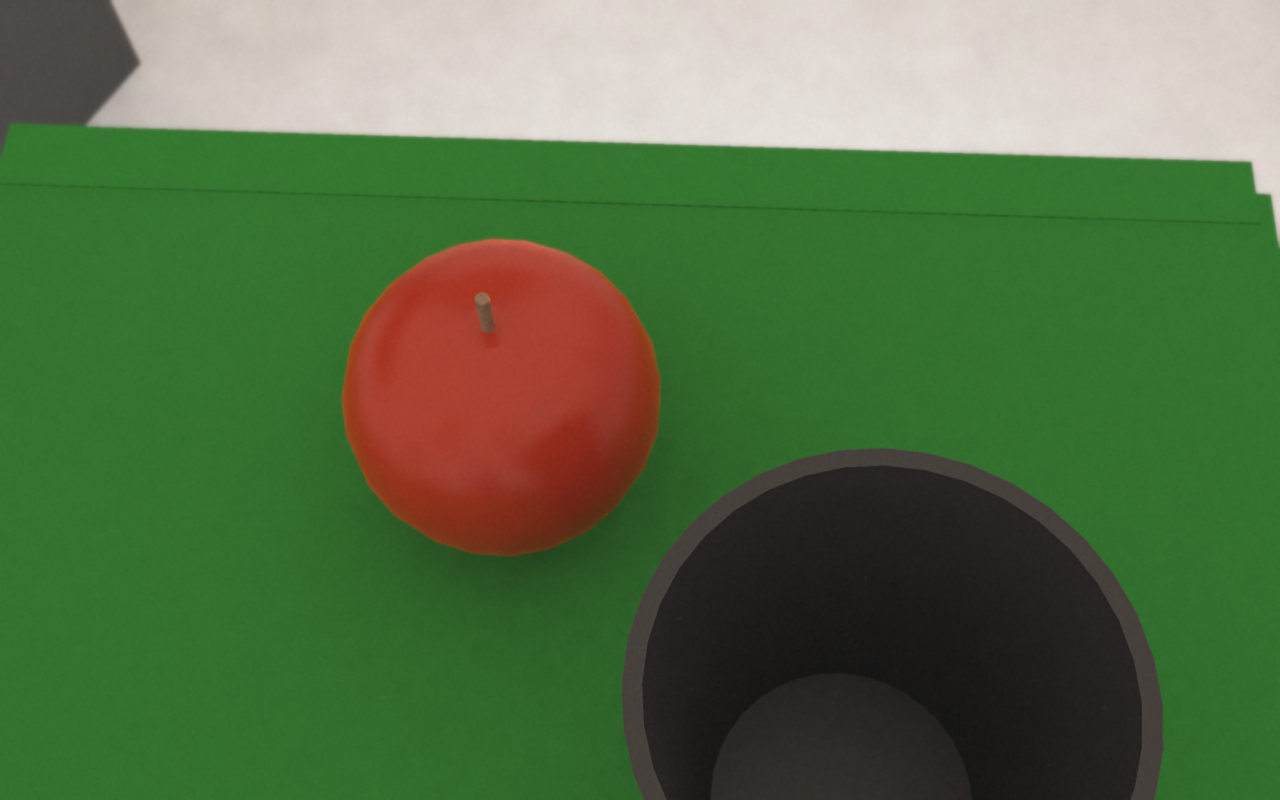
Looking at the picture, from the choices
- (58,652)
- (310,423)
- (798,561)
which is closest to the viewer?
(798,561)

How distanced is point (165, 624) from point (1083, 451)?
0.193 meters

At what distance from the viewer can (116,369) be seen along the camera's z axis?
0.344m

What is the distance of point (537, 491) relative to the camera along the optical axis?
284mm

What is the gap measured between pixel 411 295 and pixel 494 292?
16mm

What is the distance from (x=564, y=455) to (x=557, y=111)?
62.71 inches

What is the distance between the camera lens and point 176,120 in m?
1.838

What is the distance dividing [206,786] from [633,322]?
0.122 m

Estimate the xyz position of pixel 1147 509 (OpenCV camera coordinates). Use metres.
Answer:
(0.105, 0.023, 0.326)

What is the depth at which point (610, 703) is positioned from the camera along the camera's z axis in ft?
1.015

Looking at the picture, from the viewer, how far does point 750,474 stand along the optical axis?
1.085 feet

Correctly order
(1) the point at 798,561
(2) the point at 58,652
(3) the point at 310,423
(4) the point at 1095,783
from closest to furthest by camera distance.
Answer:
(4) the point at 1095,783 → (1) the point at 798,561 → (2) the point at 58,652 → (3) the point at 310,423

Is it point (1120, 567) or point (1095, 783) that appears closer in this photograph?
point (1095, 783)

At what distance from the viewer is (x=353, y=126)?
1.830m

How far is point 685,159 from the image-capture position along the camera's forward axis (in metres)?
0.365

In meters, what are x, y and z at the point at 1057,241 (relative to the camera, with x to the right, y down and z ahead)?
(0.094, -0.036, 0.355)

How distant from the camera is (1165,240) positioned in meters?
0.354

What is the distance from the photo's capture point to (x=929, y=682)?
0.296 m

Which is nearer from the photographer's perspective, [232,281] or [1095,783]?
[1095,783]

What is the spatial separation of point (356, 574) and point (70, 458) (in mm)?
68

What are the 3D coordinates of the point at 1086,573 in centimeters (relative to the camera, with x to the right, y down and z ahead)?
(6.8, 2.6, 23.9)

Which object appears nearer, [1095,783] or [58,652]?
[1095,783]

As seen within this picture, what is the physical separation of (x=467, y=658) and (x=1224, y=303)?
0.182 m
